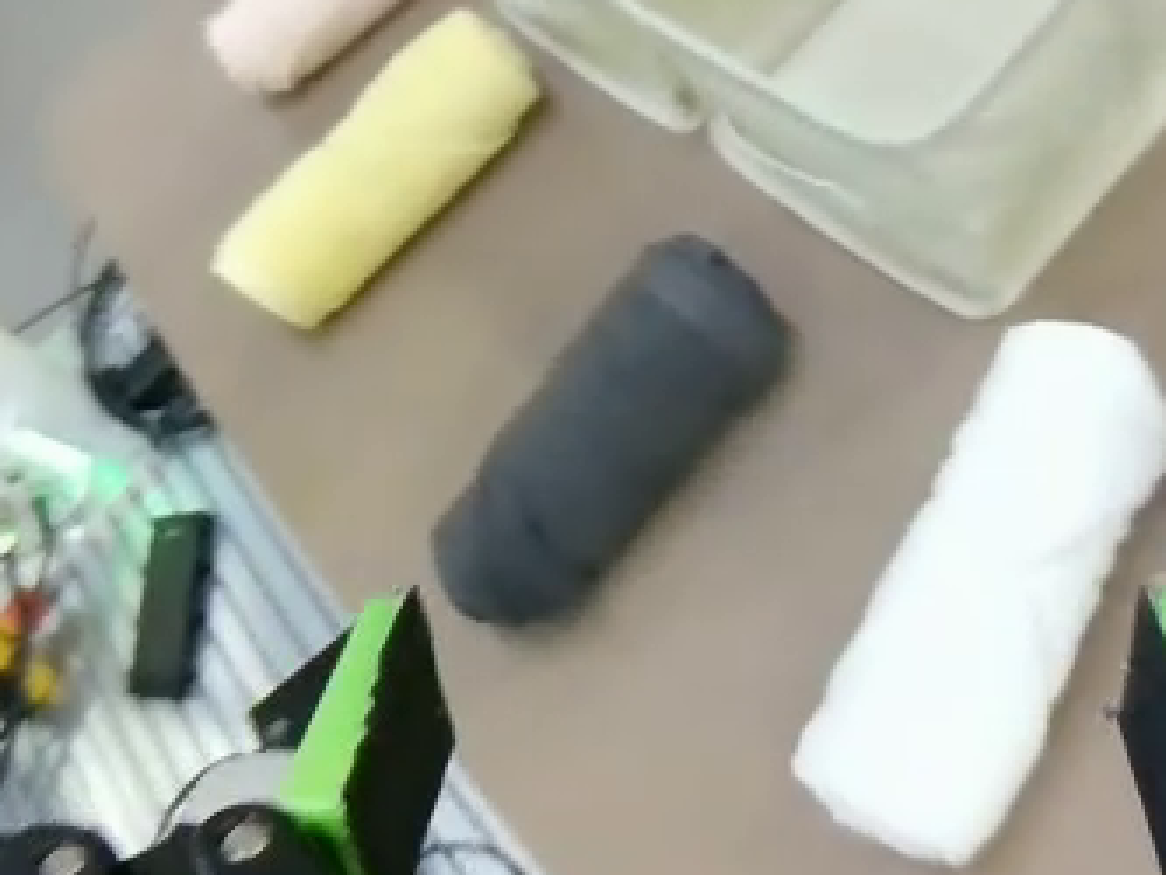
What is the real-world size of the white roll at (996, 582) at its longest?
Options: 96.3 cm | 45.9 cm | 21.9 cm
21.9 cm
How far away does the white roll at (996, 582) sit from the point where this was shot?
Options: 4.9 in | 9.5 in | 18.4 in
18.4 in
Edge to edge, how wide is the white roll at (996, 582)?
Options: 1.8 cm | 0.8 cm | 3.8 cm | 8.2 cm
8.2 cm
